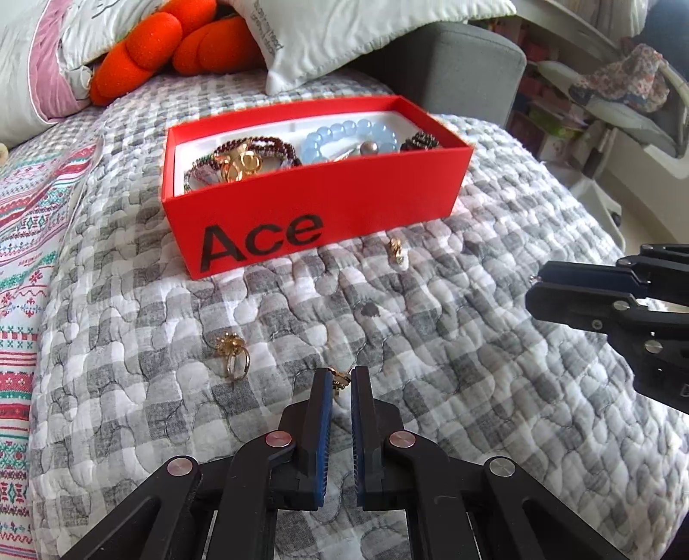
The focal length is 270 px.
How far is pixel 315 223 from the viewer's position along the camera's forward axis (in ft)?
0.574

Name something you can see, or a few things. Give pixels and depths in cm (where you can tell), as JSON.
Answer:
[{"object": "small gold ring", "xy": [340, 379]}, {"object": "gold flower ring", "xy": [233, 353]}, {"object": "blue bead bracelet", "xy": [343, 132]}, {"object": "gold earring", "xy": [396, 250], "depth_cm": 19.0}]

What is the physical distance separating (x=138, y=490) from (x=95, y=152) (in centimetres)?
43.2

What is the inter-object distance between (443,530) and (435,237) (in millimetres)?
180

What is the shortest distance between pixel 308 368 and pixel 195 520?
8.9 centimetres

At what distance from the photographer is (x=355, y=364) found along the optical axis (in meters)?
0.145

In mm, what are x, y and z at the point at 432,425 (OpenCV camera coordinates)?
(38, 60, 128)

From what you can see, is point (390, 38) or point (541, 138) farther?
point (541, 138)

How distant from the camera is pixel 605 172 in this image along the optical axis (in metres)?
1.123

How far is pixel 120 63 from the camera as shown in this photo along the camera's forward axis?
0.390 meters

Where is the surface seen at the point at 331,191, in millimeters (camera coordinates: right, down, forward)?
(-7, -52, 161)

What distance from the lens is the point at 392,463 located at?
7.4 centimetres

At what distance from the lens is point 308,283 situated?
0.172m

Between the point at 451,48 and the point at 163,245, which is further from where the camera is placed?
the point at 451,48

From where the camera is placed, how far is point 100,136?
0.311m

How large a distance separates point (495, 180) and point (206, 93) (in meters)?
0.448

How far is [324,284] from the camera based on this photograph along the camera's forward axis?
17.3cm

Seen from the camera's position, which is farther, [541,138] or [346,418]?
[541,138]
